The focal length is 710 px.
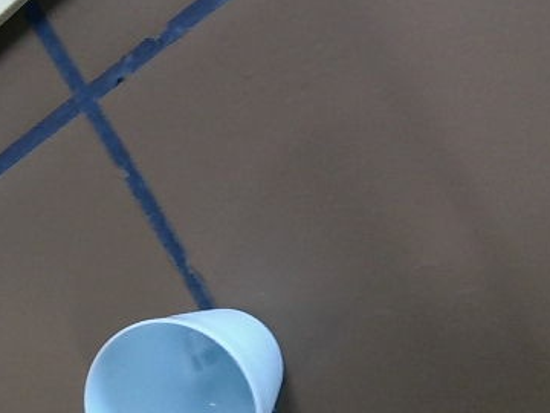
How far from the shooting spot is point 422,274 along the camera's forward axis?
334mm

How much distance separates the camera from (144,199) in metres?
0.365

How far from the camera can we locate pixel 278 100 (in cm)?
34.7

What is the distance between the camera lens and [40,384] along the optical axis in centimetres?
38.4

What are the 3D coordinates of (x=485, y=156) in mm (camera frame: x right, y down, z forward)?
(93, -22, 326)

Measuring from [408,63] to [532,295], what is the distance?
0.387 ft

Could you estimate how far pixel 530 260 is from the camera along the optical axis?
12.70 inches

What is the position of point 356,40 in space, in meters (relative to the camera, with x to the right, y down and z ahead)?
(0.037, -0.076, 0.337)

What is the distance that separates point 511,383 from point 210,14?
0.225 metres

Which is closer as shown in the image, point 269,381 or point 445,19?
point 269,381

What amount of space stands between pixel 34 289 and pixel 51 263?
0.019 metres

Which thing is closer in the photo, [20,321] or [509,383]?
[509,383]

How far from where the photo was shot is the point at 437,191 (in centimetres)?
33.1

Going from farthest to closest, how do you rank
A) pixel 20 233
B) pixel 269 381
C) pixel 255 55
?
pixel 20 233 → pixel 255 55 → pixel 269 381

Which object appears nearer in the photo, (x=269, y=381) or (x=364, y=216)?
(x=269, y=381)

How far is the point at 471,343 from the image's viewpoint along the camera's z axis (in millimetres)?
329

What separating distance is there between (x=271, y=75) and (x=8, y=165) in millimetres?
155

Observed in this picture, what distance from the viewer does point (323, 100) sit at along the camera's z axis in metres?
0.342

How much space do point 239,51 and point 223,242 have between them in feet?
0.307

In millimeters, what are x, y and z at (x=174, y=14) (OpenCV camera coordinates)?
(-50, -95, 357)

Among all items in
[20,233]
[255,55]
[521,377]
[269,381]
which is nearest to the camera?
[269,381]

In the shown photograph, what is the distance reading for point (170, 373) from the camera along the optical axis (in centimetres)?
33.7

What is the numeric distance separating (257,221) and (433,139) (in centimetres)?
9.0
